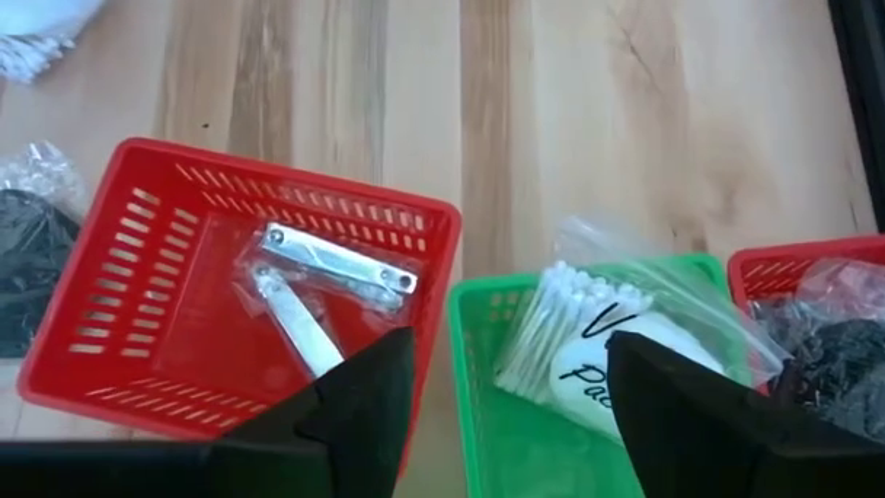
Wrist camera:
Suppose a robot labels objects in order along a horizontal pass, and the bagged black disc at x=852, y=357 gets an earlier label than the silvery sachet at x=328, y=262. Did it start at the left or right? Right
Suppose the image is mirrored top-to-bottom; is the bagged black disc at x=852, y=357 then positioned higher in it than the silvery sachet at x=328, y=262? Yes
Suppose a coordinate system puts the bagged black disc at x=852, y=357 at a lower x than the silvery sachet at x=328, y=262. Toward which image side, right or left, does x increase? Left
